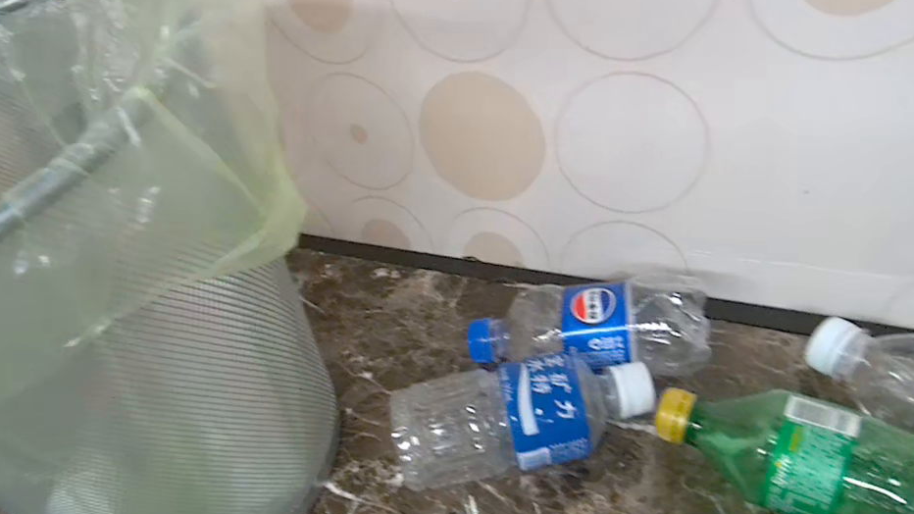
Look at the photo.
Q: When the green bottle is moved to the blue label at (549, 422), does it go right or left in the photo?
[a] right
[b] left
A: b
Q: Considering the gripper fingers open to 1.3 in, is the blue label too wide to fit between them?
[a] Yes
[b] No
A: a
